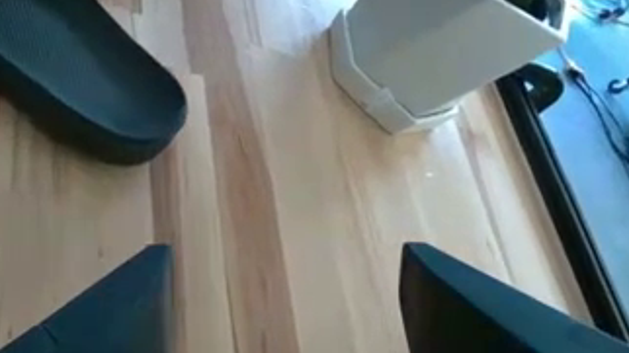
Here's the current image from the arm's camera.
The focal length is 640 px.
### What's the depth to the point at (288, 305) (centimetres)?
37.9 centimetres.

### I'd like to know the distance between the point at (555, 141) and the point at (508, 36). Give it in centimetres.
248.8 centimetres.

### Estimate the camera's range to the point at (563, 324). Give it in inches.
3.2 inches.

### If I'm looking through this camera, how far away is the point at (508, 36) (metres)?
0.460 metres.

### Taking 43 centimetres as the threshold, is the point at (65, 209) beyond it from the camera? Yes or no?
No.

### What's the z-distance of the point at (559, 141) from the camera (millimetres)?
2817 millimetres.

